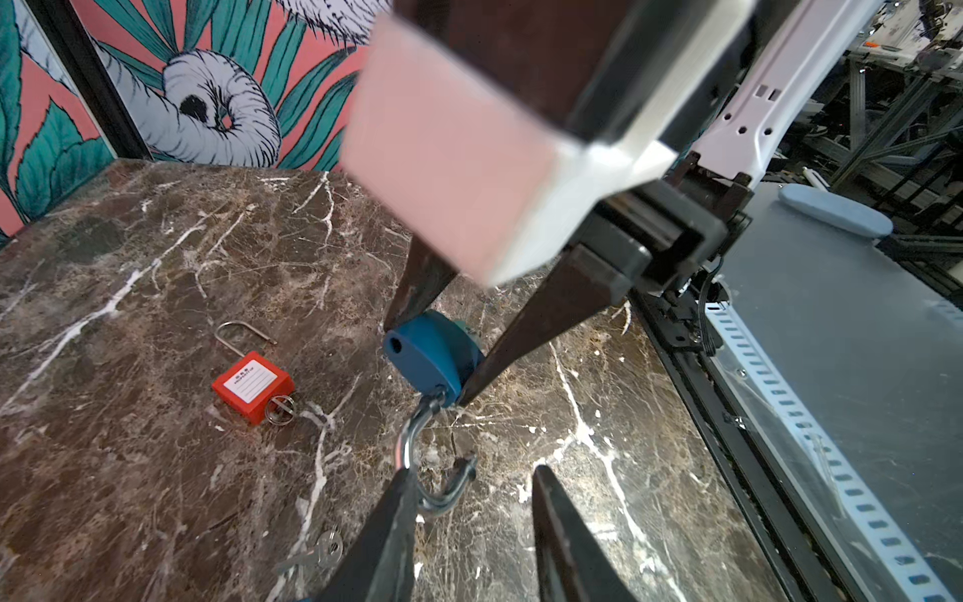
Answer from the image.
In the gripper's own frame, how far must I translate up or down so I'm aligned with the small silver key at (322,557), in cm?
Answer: 15.7 cm down
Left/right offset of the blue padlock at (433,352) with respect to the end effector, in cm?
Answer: 1.4 cm left
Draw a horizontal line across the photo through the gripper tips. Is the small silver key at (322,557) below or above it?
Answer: below
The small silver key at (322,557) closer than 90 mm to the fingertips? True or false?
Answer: false
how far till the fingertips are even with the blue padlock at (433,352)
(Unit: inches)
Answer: 1.9 in
